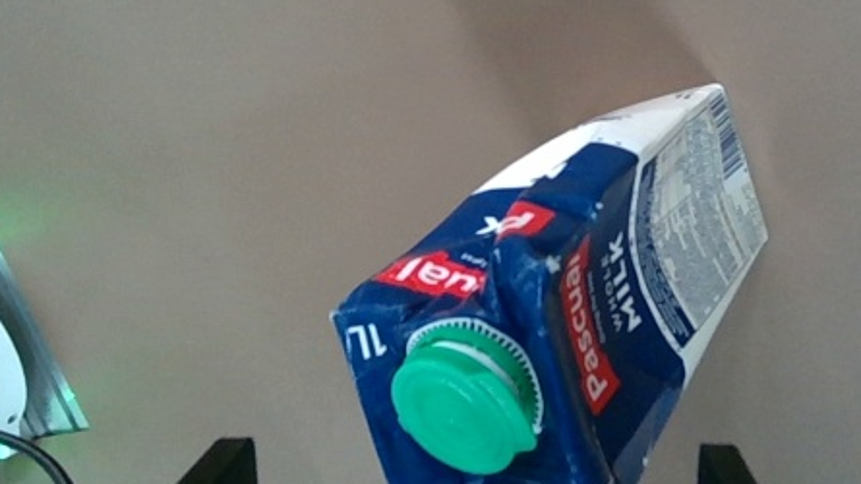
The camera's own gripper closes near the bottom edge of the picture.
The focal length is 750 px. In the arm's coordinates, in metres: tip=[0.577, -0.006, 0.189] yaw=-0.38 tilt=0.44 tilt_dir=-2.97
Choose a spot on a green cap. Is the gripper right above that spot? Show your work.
Green cap: pixel (467, 399)
Where the gripper would land: (485, 461)
Offset right in the picture ≈ 0.001 m
Offset up in the picture ≈ 0.023 m
Picture right, in the arm's axes = (cos(yaw), sin(yaw)) = (cos(-0.38), sin(-0.38)) = (0.929, -0.371)
Picture up, in the arm's axes = (-sin(yaw), cos(yaw)) = (0.371, 0.929)
Move = offset right × picture right + offset up × picture up = 0.001 × (0.929, -0.371) + 0.023 × (0.371, 0.929) = (0.009, 0.021) m
Target = tip + move = (0.577, -0.006) + (0.009, 0.021) = (0.586, 0.015) m
Distance to move = √(0.009² + 0.021²) = 0.023 m
Lined up (within 0.02 m)? 0.023 ≥ 0.02, so no
